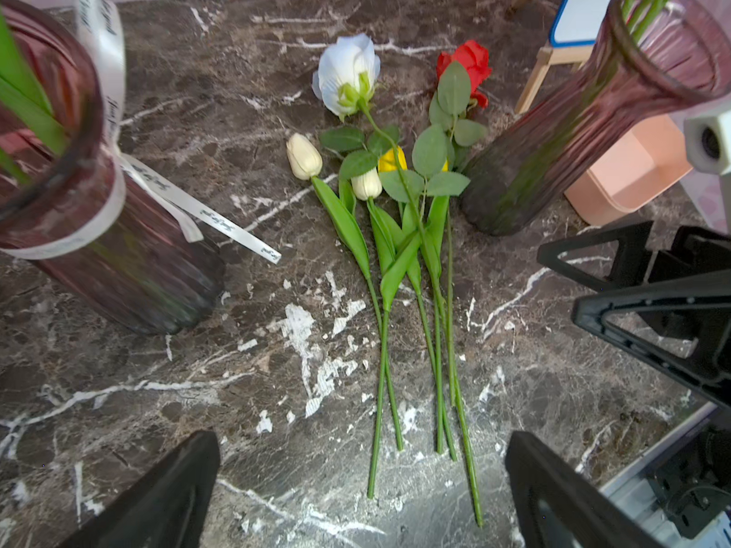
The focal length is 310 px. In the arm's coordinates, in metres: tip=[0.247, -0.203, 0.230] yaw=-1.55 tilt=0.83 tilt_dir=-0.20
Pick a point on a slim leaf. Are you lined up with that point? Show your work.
Slim leaf: pixel (345, 138)
Going straight down, the gripper lands at: (308, 406)
Gap right in the image: about 0.027 m
Gap up in the image: about 0.279 m
Image right, in the arm's axes = (cos(yaw), sin(yaw)) = (cos(-1.55), sin(-1.55)) = (0.021, -1.000)
Image up, in the arm's axes = (-sin(yaw), cos(yaw)) = (1.000, 0.021)
Move = gap right * image right + gap up * image up = 0.027 * (0.021, -1.000) + 0.279 * (1.000, 0.021) = (0.280, -0.021) m
Target = tip + move = (0.247, -0.203) + (0.280, -0.021) = (0.527, -0.224) m
Distance to move = sqrt(0.280^2 + (-0.021)^2) = 0.281 m
Lined up (within 0.02 m)? 0.281 >= 0.02, so no
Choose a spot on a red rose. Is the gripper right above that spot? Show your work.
Red rose: pixel (470, 54)
Going straight down, the gripper lands at: (308, 406)
Gap right in the image: about 0.175 m
Gap up in the image: about 0.387 m
Image right, in the arm's axes = (cos(yaw), sin(yaw)) = (cos(-1.55), sin(-1.55)) = (0.021, -1.000)
Image up, in the arm's axes = (-sin(yaw), cos(yaw)) = (1.000, 0.021)
Move = gap right * image right + gap up * image up = 0.175 * (0.021, -1.000) + 0.387 * (1.000, 0.021) = (0.391, -0.167) m
Target = tip + move = (0.247, -0.203) + (0.391, -0.167) = (0.638, -0.370) m
Distance to move = sqrt(0.391^2 + (-0.167)^2) = 0.425 m
Lined up (within 0.02 m)? 0.425 >= 0.02, so no
